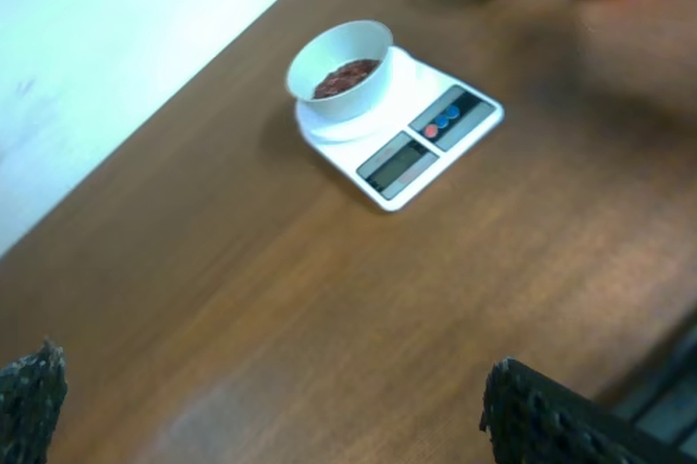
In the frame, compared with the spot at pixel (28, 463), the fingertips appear higher.
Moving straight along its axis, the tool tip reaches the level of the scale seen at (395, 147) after 38.7 centimeters.
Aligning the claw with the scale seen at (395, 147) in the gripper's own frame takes 11.7 centimeters to the right and 6.7 centimeters down.
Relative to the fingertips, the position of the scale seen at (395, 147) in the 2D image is higher.
